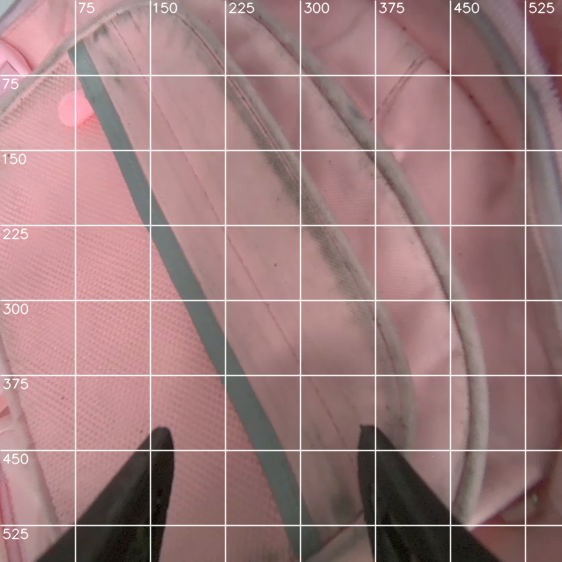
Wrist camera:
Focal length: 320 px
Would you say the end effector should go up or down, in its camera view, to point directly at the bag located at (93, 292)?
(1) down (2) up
(2) up
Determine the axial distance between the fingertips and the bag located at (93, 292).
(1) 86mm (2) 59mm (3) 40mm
(2) 59mm
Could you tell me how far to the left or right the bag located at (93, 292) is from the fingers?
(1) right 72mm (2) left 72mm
(2) left 72mm
